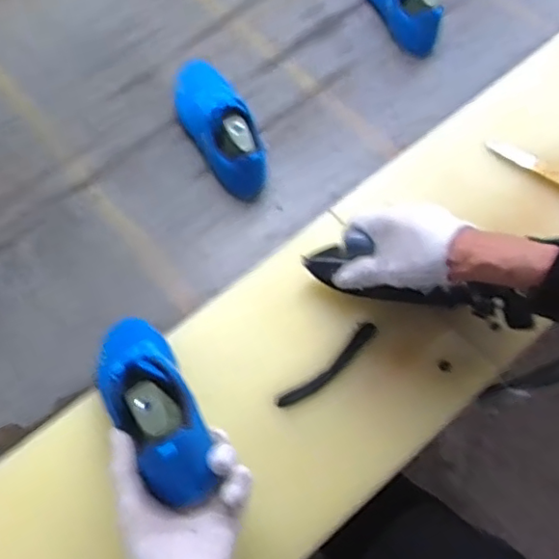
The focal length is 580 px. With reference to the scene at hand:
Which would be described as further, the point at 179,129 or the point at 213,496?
the point at 179,129

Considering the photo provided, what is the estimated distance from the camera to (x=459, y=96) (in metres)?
0.849

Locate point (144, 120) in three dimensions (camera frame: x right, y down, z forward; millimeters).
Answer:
(-202, -236, 861)

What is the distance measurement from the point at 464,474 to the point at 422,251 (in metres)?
0.975

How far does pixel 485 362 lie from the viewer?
2.066 feet

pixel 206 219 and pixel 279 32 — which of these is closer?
pixel 206 219

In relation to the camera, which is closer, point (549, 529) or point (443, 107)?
point (443, 107)

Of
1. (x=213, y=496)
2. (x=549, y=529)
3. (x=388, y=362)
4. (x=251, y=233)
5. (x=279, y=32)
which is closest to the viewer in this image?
(x=213, y=496)

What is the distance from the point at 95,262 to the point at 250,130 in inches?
10.23

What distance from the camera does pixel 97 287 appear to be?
28.89 inches

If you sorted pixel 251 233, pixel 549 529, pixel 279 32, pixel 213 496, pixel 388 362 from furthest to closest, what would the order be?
pixel 549 529, pixel 279 32, pixel 251 233, pixel 388 362, pixel 213 496

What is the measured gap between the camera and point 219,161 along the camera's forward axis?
793 millimetres

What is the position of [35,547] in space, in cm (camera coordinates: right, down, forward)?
(-26.1, 28.6, 62.7)

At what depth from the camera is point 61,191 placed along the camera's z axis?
0.809m

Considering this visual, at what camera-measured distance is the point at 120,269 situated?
2.415 feet

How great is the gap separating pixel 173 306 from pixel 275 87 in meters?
0.379

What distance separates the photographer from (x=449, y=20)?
998mm

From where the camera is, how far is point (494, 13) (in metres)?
1.017

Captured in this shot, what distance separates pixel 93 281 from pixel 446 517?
1.642 feet

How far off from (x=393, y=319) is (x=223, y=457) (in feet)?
0.875

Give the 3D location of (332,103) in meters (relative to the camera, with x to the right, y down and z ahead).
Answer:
(0.079, -0.262, 0.864)

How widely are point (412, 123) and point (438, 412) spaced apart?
406 mm

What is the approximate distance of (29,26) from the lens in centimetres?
96.8
